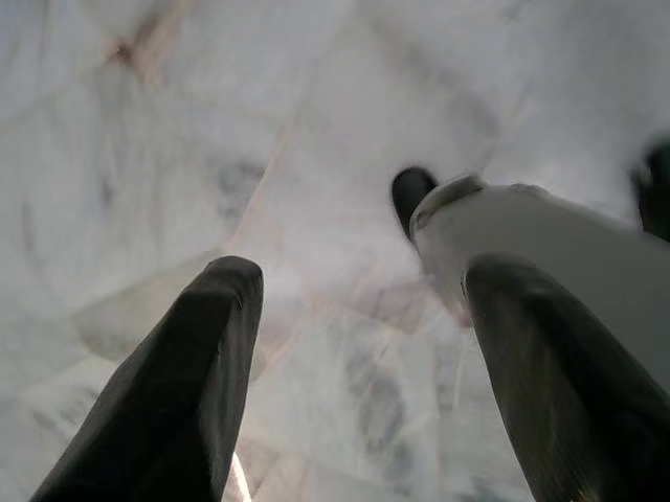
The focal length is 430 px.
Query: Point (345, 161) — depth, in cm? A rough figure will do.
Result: That's 61 cm.
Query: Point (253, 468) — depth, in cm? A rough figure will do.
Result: That's 78 cm.
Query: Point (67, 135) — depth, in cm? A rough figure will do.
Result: That's 65 cm.
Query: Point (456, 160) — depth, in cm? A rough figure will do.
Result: That's 60 cm.
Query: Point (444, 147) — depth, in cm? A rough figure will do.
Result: That's 60 cm.
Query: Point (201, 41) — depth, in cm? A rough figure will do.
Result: That's 59 cm.
